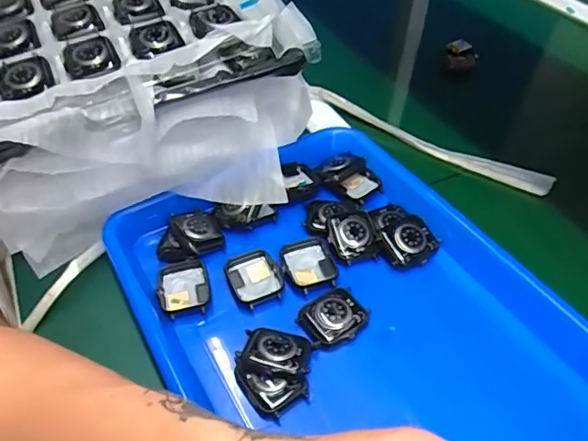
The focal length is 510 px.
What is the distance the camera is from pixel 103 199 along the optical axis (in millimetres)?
392

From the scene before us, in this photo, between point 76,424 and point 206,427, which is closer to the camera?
point 206,427

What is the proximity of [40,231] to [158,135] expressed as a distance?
126 millimetres

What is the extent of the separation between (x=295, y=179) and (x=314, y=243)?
76 millimetres

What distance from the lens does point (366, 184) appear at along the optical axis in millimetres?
461

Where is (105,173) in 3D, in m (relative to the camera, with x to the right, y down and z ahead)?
(-0.142, -0.035, 0.378)

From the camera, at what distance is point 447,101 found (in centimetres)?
111.3

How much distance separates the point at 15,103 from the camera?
0.336 m

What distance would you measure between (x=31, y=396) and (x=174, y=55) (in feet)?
0.790

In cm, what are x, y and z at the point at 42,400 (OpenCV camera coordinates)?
(-13.3, 9.5, 26.4)

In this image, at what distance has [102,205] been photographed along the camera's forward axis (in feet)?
1.293

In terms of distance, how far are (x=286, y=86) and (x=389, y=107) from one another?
705mm

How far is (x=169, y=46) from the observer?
37.7 cm

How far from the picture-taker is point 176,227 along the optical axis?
1.387ft

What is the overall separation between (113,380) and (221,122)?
21.0 centimetres

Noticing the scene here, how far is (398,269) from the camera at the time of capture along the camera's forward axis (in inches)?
15.47

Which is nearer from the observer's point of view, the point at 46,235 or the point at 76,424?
the point at 76,424

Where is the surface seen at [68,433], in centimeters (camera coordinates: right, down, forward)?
(-11.5, 10.9, 25.5)

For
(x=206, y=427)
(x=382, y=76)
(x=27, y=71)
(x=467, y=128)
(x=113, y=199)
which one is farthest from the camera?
(x=467, y=128)

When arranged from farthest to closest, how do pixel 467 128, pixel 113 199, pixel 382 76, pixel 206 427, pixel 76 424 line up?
pixel 467 128, pixel 382 76, pixel 113 199, pixel 76 424, pixel 206 427

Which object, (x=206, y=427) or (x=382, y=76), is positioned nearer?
(x=206, y=427)

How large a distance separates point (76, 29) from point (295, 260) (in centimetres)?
25.0

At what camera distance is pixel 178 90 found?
373 mm
